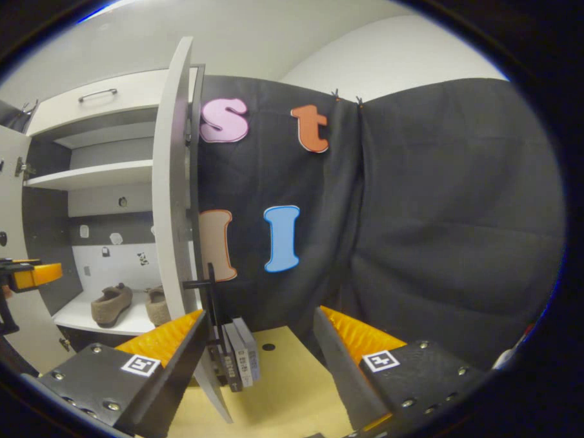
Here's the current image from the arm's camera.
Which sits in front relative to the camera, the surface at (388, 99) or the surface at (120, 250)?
the surface at (120, 250)
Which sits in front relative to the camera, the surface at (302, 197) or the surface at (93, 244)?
the surface at (93, 244)
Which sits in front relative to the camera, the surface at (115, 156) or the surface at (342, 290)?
the surface at (115, 156)
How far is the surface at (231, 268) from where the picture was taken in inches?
28.4 inches
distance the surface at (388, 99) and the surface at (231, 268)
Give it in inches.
48.6 inches
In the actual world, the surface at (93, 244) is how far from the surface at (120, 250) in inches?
4.7 inches
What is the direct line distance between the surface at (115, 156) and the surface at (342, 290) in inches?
45.9 inches
